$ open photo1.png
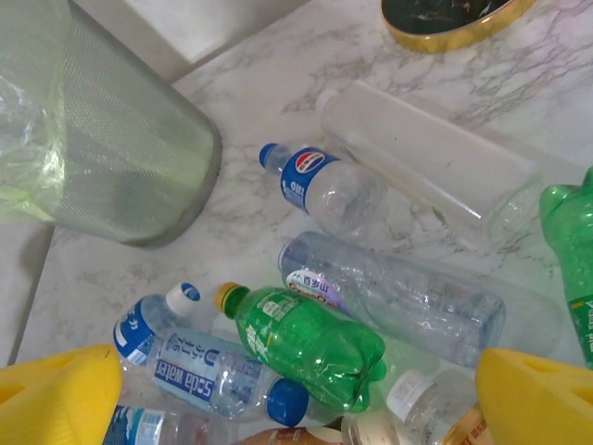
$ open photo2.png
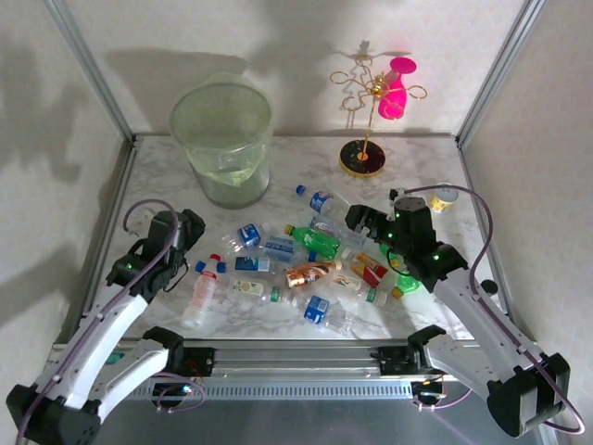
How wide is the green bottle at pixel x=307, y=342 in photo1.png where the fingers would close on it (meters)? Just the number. 0.061
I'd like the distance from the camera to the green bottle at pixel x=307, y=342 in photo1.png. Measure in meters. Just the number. 0.257
